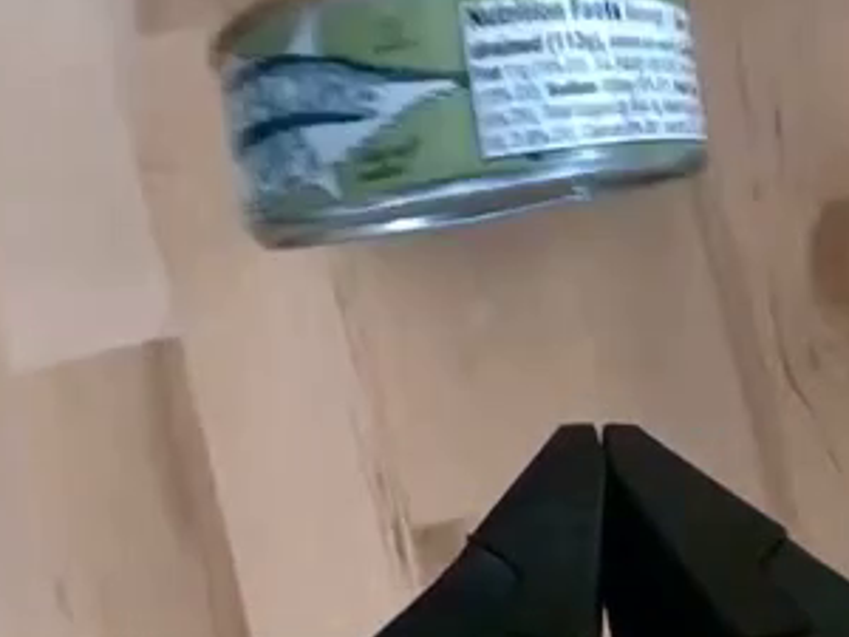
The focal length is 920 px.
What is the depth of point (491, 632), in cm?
6.1
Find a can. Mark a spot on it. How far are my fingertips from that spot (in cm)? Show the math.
Where the fingertips would meet: at (610, 464), depth ≈ 10.9 cm
Can: at (454, 89), depth ≈ 13.2 cm
Ahead = object depth - fingertip depth = 13.2 - 10.9 = 2.3 cm
Right of the fingertips ≈ -2.0 cm
Down from the fingertips ≈ -5.0 cm
Straight-line distance = √(ahead² + right² + down²) = √(2.3² + (-2.0)² + (-5.0)²) = 5.9 cm
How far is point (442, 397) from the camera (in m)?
0.21
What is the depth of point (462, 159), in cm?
13.3
